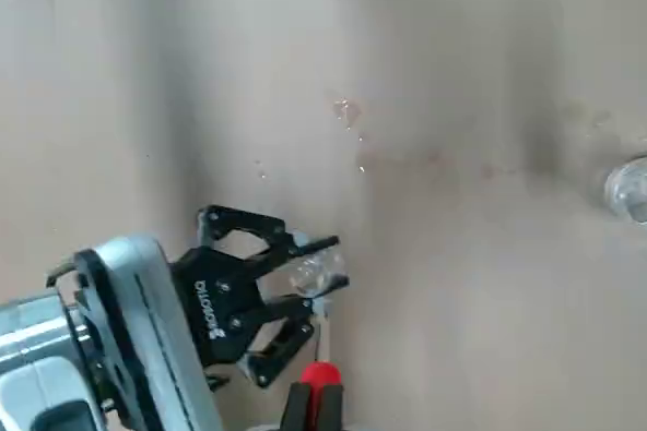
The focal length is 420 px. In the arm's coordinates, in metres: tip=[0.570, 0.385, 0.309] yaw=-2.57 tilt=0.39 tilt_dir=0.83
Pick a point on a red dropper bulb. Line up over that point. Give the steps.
Red dropper bulb: pixel (319, 374)
Going straight down, the gripper lands at: (447, 248)
Error right in the image ≈ 0.000 m
Error up in the image ≈ 0.012 m (measured parallel to the ground, though from here the point appears below the landing spot)
Image right, in the arm's axes = (cos(yaw), sin(yaw)) = (cos(-2.57), sin(-2.57)) = (-0.841, -0.541)
Image up, in the arm's axes = (-sin(yaw), cos(yaw)) = (0.541, -0.841)
Move = error right × image right + error up × image up = 0.000 × (-0.841, -0.541) + 0.012 × (0.541, -0.841) = (0.006, -0.010) m
New position = tip + move = (0.570, 0.385) + (0.006, -0.010) = (0.576, 0.375) m
Distance to move = √(0.006² + (-0.010)²) = 0.012 m
Lined up to begin with (within 0.02 m)? 0.012 < 0.02, so yes
